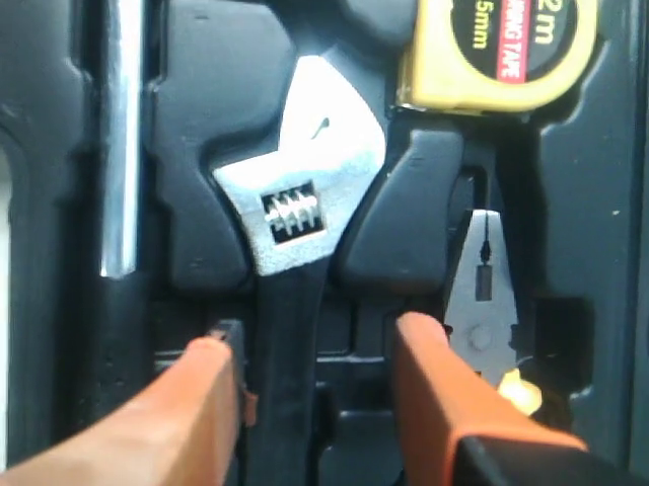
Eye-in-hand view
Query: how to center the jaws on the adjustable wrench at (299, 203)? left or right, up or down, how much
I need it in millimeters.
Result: 6 mm to the left and 27 mm up
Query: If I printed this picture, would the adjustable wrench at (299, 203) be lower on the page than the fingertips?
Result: no
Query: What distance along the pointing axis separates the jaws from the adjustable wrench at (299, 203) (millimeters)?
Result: roughly 34 mm
